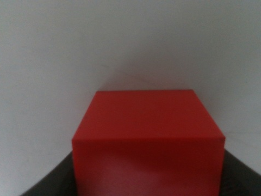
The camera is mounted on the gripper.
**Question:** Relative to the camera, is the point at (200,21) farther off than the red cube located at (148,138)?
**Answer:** yes

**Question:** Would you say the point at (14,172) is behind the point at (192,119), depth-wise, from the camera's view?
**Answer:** yes

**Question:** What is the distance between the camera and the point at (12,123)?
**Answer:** That's 5 inches.

